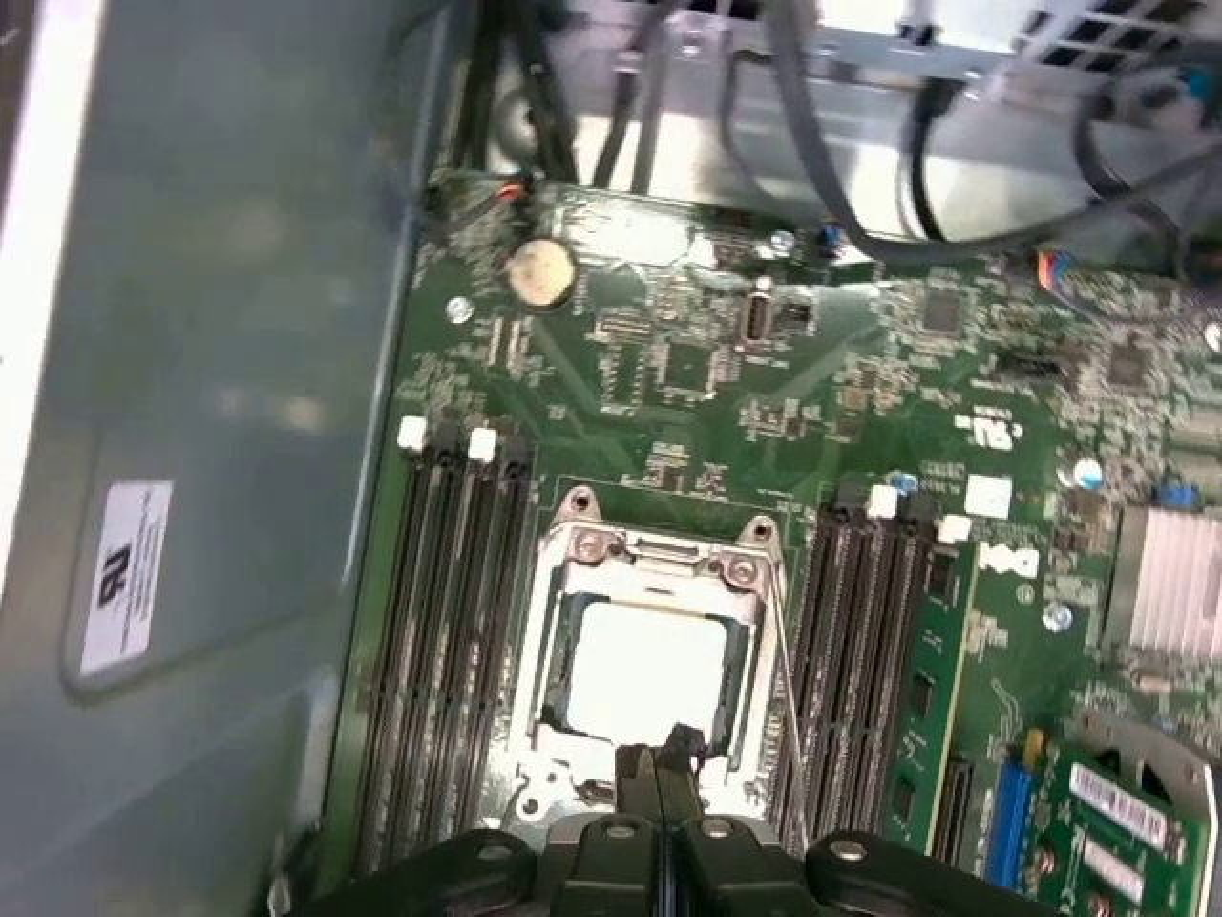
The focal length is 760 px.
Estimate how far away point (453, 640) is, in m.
0.228
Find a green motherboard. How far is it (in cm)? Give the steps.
Location: (936, 444)
Endpoints: (372, 525), (1109, 630)
Size in pixels = √((1109 - 372)² + (630 - 525)²) = 744 px
Physical size ≈ 22.8 cm
Depth = focal length × physical size / size in pixels = 760 × 22.8 / 744 = 23.3 cm
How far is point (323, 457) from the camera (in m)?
0.197
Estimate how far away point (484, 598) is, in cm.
23.1
